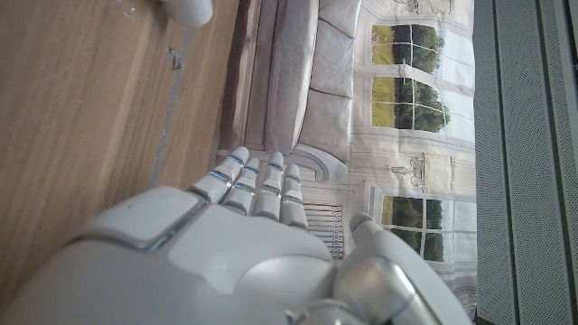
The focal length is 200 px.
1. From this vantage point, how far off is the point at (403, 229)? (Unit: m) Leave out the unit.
0.601
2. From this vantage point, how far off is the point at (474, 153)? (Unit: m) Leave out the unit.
0.680
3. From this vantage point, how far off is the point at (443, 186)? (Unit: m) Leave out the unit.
0.618
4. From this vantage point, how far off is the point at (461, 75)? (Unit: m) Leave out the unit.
0.715
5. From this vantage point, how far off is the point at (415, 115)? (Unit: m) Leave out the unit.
0.624
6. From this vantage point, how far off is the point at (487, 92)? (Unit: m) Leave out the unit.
1.274
